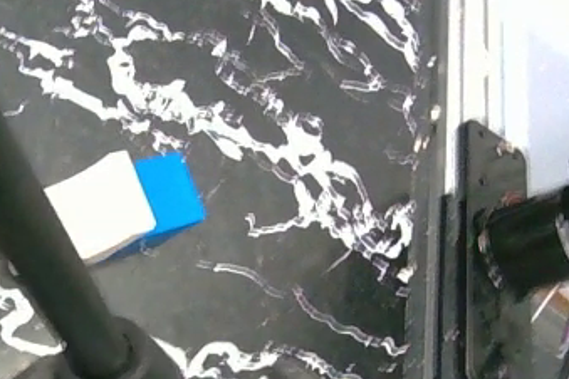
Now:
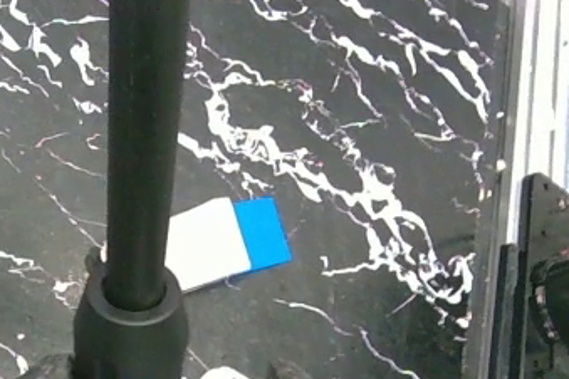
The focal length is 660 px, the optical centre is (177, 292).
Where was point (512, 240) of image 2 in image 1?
[451, 190]
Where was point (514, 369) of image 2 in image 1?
[460, 321]
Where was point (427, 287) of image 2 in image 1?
[362, 243]
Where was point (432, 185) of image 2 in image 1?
[362, 136]
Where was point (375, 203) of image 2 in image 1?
[301, 158]
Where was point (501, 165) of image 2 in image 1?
[435, 113]
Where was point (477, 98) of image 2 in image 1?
[405, 45]
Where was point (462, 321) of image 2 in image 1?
[402, 275]
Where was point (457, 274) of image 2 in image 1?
[394, 227]
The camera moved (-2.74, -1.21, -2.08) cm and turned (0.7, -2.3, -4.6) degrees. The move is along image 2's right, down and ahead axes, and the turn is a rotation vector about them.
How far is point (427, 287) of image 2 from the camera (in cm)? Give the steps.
Same point in image 1: (362, 243)
Lens distortion: small
With the camera's turn undone = (362, 243) rotated by (-0.7, 2.3, 4.6) degrees = (394, 267)
Disparity in x = 394 - 427 = -33 px
Pixels from centre = 394 - 177 = 217 px
Depth = (focal length · move right - pixels from centre · move ahead) / disparity = (660 · (-2.74) - 217 · (-2.08)) / (-33) = (-1808.4 - (-451.36)) / (-33) = -1357.04 / (-33) = 41.1 cm
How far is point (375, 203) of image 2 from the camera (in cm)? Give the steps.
Same point in image 1: (301, 158)
Lens distortion: small
With the camera's turn undone = (301, 158) rotated by (-0.7, 2.3, 4.6) degrees = (338, 177)
Disparity in x = 338 - 375 = -37 px
Pixels from centre = 338 - 177 = 161 px
Depth = (focal length · move right - pixels from centre · move ahead) / disparity = (660 · (-2.74) - 161 · (-2.08)) / (-37) = (-1808.4 - (-334.88)) / (-37) = -1473.52 / (-37) = 39.8 cm
